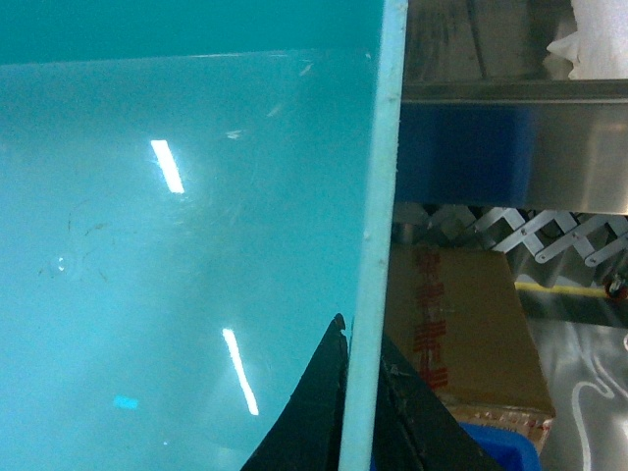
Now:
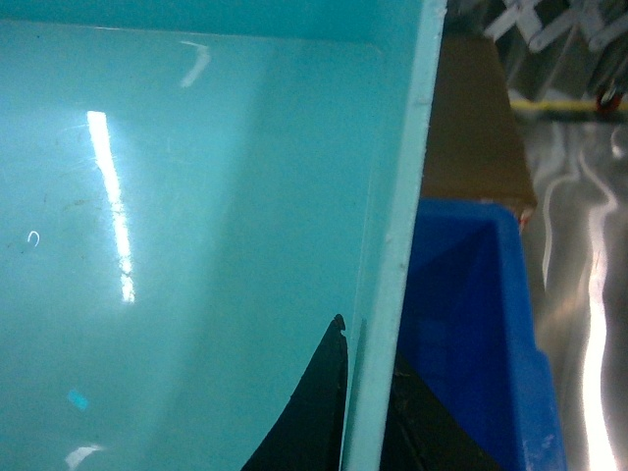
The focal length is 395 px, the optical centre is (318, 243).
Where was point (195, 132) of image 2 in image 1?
hidden
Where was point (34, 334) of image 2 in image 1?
out of view
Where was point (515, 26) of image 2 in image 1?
[522, 243]
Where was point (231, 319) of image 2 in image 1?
out of view
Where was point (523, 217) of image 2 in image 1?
[544, 426]
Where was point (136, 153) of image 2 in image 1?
hidden
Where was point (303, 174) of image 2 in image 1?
hidden
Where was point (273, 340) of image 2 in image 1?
out of view
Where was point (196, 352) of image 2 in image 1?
out of view
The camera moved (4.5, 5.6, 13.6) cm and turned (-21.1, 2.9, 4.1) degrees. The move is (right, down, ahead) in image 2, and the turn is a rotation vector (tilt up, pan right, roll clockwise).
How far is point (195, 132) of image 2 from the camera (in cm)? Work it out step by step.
Same point in image 1: hidden, so can't triangulate
Estimated depth ~ 17.5 cm
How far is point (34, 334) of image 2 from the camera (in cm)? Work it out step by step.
Same point in image 1: out of view, so can't triangulate
Estimated depth ~ 16.0 cm
